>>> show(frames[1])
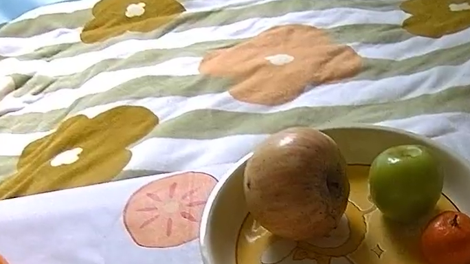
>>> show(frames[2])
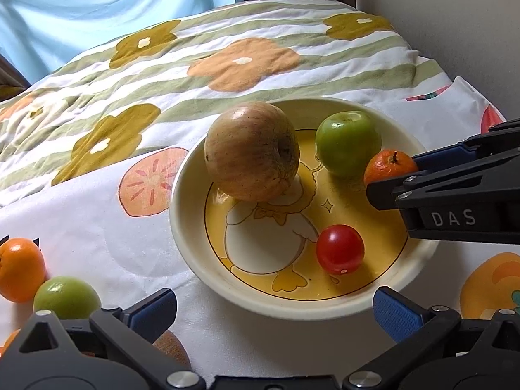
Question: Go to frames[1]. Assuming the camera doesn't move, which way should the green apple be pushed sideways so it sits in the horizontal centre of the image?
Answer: left

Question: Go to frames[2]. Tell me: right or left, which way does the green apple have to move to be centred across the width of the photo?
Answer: left

